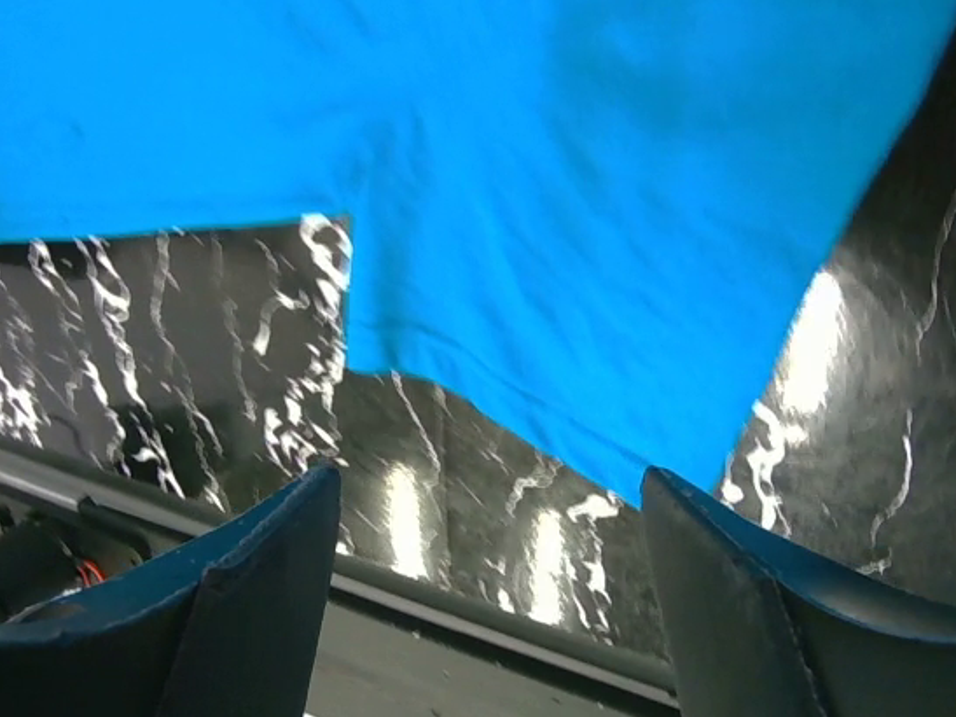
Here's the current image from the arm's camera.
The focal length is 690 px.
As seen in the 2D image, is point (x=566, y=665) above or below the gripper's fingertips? below
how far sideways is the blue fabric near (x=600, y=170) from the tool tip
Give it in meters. 0.04 meters to the right
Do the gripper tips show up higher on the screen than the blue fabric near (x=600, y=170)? no
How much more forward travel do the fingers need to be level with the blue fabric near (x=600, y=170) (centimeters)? 12 centimeters
